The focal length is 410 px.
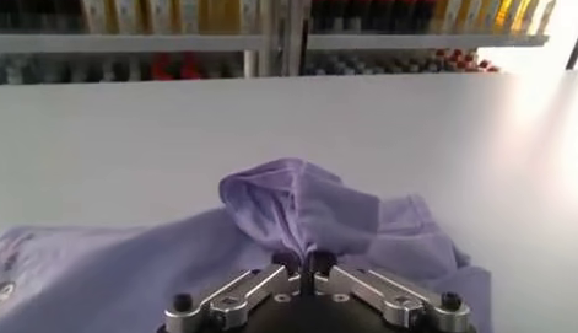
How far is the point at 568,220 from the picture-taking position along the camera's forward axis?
0.35 metres

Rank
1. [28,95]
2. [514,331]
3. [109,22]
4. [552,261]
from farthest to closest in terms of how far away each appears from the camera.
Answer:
[109,22] → [28,95] → [552,261] → [514,331]

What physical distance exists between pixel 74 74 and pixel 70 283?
102.0 centimetres

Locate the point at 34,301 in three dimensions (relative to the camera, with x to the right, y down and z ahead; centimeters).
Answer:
(-14.3, 7.6, 22.4)

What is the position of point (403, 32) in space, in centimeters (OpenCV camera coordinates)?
(33.4, -39.2, 118.7)

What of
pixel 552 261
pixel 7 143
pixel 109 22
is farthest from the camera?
pixel 109 22

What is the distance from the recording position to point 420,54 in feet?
4.81

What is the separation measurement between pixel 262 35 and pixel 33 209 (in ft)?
2.73

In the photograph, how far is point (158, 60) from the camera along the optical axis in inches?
43.91

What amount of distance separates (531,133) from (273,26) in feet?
2.23

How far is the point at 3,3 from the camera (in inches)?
33.46

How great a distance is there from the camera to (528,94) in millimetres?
624

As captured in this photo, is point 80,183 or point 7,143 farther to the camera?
point 7,143

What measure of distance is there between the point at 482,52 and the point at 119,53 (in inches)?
53.14

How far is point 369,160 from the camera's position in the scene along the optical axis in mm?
402

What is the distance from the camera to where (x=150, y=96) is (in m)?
0.49

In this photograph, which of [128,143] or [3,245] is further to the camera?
[128,143]

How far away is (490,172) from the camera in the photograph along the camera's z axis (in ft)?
1.33

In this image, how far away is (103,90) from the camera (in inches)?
19.21

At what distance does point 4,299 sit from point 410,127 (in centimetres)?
41.5

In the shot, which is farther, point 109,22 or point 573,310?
point 109,22

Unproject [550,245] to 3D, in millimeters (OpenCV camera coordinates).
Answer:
(202, 60, 316)

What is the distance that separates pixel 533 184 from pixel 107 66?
1098 millimetres
